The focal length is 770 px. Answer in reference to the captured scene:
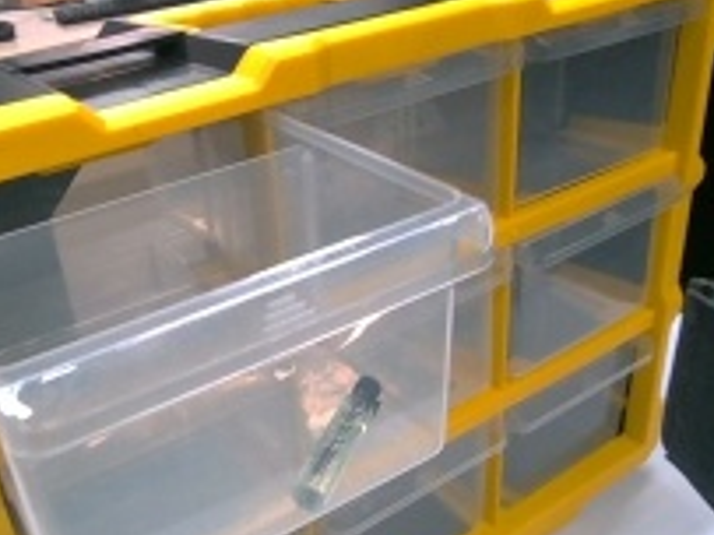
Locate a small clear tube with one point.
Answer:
(339, 438)

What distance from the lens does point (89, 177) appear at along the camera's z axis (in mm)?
222

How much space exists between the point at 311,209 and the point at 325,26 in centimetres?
7.4

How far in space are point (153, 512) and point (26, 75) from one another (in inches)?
6.36

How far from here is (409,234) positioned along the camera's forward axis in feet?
0.561

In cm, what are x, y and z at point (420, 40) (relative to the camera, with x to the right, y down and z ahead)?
(2.2, -8.3, 28.4)

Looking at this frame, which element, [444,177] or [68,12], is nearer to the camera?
[444,177]

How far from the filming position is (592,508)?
0.492 meters

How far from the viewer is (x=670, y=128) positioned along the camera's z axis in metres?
0.423

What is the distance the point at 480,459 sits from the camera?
0.401 m

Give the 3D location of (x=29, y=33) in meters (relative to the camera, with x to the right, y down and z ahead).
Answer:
(-0.675, -0.486, 1.490)

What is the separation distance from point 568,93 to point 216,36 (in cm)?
17.5

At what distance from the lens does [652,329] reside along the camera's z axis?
47.1 cm

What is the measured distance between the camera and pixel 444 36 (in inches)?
11.46

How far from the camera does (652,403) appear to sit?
1.629 ft

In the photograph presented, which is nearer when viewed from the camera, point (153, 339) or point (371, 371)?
point (153, 339)

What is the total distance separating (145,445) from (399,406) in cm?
7.1

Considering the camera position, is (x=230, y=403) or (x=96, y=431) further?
(x=230, y=403)
